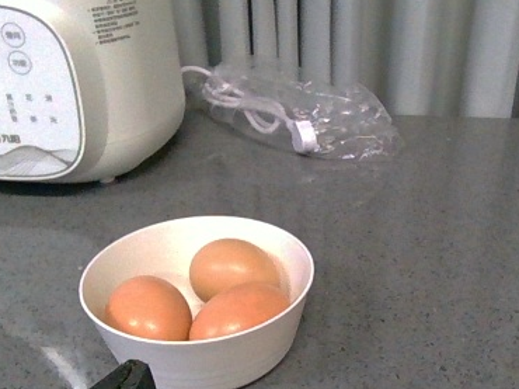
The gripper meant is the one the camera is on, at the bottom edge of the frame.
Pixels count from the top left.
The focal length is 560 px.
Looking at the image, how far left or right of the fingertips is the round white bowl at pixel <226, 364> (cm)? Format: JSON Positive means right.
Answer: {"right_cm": -5.4}
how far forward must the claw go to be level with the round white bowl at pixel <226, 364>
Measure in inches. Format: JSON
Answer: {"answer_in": 4.8}
